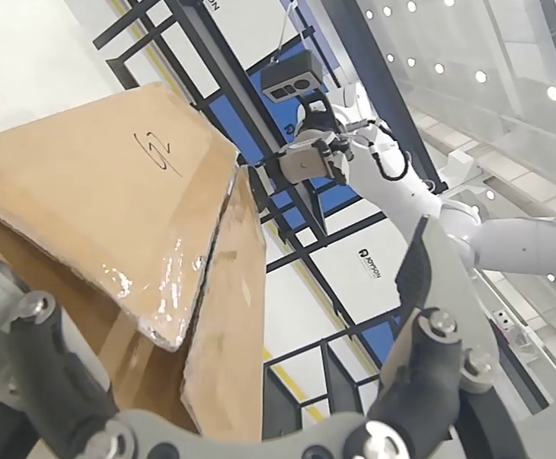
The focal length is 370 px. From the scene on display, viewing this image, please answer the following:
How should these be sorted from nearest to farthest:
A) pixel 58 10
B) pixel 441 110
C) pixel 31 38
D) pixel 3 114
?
1. pixel 3 114
2. pixel 31 38
3. pixel 58 10
4. pixel 441 110

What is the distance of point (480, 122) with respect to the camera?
19.233 feet

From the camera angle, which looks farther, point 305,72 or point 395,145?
point 395,145

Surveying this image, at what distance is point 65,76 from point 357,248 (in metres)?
3.219

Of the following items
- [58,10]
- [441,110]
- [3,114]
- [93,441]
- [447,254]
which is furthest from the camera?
[441,110]

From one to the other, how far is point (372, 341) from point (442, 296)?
3.762m

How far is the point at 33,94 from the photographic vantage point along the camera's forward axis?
42.5cm

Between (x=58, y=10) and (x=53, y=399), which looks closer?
(x=53, y=399)

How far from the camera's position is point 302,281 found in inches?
135.61

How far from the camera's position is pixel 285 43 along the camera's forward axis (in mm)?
2766

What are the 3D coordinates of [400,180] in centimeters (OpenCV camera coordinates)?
(16.7, -6.8, 51.3)

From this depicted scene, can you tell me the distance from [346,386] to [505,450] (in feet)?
6.002

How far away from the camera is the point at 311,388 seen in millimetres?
2369

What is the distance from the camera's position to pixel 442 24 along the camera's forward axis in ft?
17.521

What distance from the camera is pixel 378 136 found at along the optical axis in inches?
19.29

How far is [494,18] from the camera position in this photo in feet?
15.731

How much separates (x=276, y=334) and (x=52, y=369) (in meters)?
2.494

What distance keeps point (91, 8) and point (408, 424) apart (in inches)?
109.63

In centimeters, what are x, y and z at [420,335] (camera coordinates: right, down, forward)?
(3.1, 2.3, 8.3)

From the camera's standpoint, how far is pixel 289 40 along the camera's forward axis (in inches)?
108.64

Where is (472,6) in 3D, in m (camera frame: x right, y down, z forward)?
(2.628, -2.986, 4.826)

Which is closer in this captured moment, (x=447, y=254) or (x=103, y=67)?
(x=447, y=254)

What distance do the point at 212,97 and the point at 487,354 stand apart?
3.123 meters
